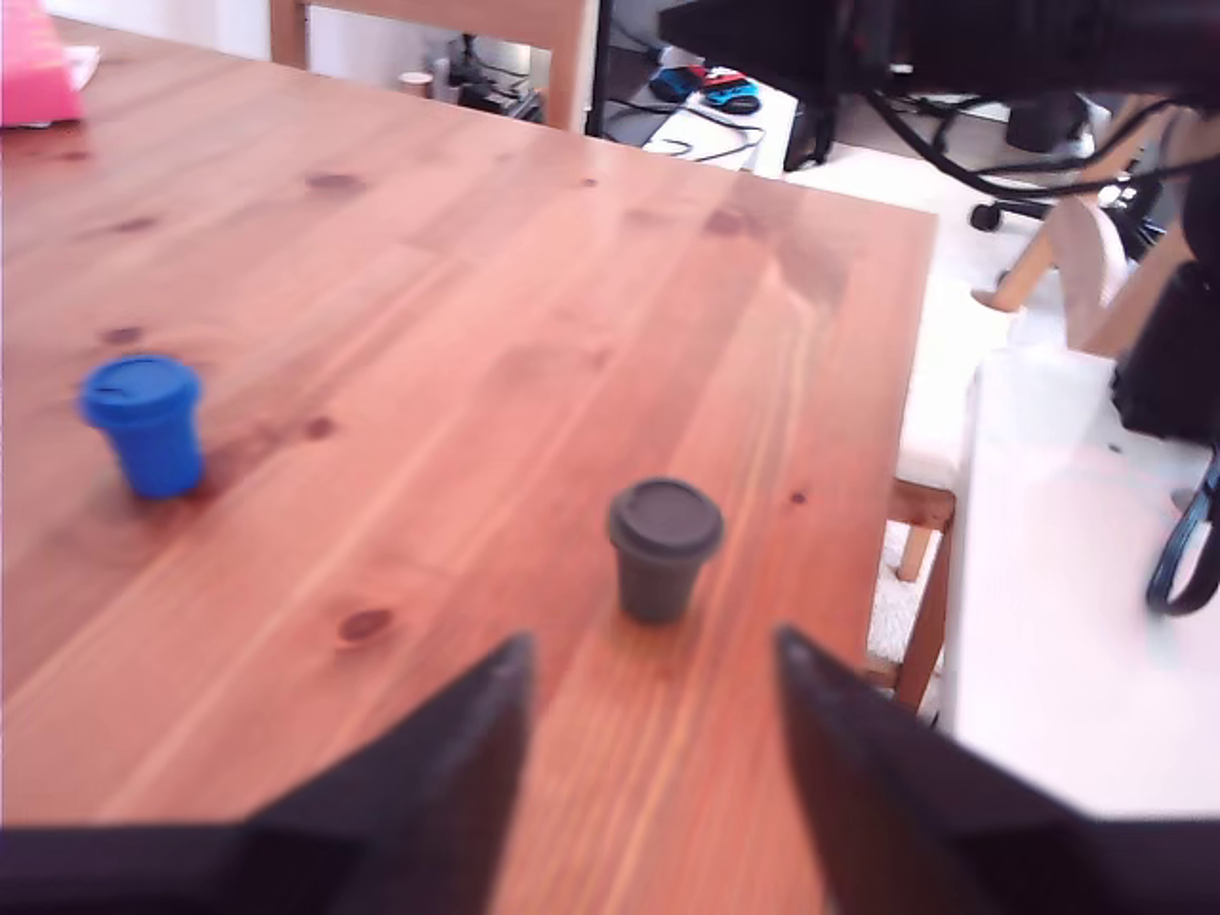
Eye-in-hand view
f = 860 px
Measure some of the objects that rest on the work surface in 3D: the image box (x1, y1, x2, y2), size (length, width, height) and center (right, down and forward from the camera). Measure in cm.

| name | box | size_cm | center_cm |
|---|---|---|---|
| dark gray cup | [608, 477, 724, 623] | [3.2, 3.1, 4.2] | [1.5, 3.5, 27.1] |

